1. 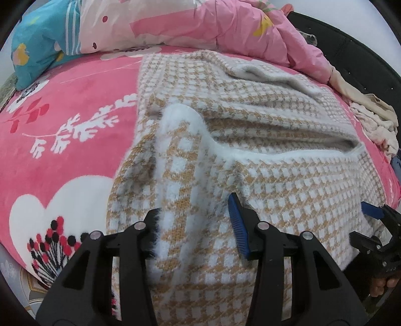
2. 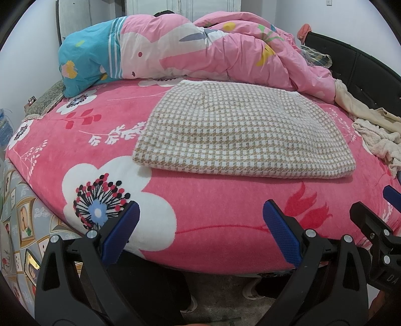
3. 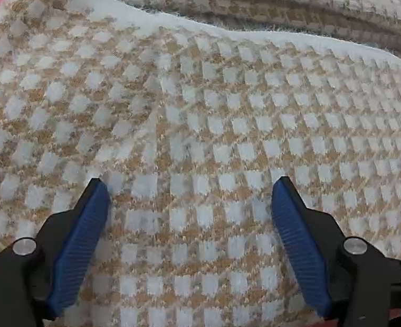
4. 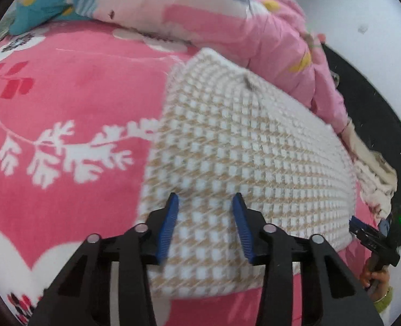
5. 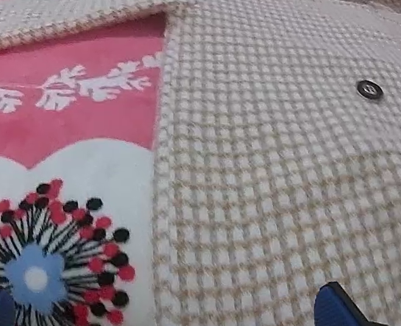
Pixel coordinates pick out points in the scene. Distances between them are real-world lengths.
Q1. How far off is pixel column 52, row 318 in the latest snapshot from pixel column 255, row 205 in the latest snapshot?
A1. roughly 152 millimeters

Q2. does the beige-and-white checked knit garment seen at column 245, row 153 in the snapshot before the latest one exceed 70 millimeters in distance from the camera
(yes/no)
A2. yes

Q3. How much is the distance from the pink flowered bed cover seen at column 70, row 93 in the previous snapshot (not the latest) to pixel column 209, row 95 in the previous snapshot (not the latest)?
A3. Around 163 millimeters, point to point.

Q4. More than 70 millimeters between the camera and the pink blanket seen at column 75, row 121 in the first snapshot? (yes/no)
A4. yes

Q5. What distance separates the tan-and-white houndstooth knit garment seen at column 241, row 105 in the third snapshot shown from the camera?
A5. 146 millimeters.

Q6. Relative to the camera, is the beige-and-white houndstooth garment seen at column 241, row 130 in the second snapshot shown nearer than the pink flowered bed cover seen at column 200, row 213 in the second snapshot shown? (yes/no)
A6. no

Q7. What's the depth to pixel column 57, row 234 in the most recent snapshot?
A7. Looks like 229 millimeters.

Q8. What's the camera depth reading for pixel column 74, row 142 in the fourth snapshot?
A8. Depth: 117 millimeters.

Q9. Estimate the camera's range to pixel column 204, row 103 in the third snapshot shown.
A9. Around 143 millimeters.

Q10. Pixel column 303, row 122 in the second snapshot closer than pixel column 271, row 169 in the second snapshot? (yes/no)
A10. no

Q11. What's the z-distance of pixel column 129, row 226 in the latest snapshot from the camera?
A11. 239 millimeters, roughly.

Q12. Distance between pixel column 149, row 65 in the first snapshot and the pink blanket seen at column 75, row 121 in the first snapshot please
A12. Around 135 millimeters.

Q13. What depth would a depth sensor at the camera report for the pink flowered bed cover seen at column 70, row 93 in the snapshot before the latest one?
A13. The depth is 135 millimeters.

